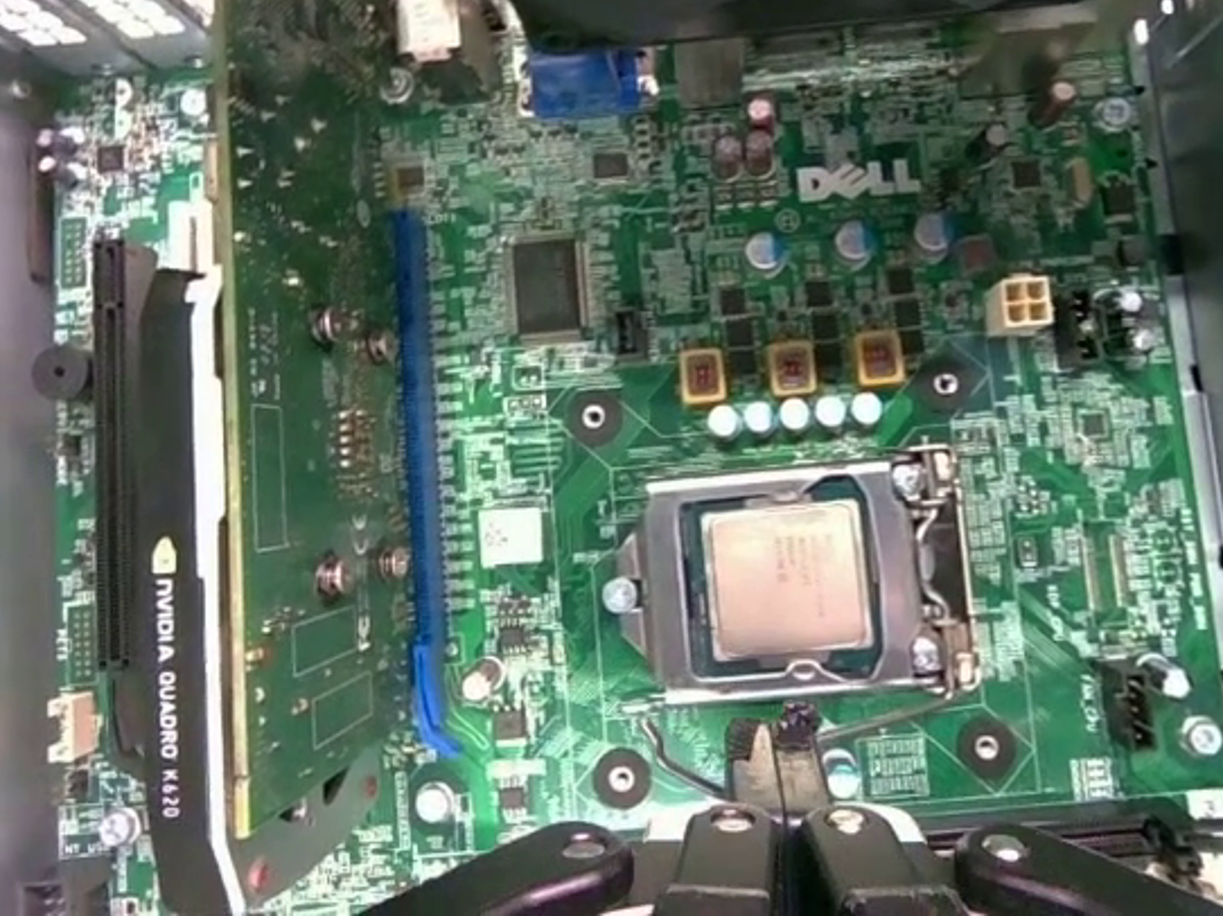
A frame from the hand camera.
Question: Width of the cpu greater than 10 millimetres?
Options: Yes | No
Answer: Yes

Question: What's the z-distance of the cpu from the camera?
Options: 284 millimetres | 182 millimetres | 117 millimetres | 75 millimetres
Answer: 182 millimetres

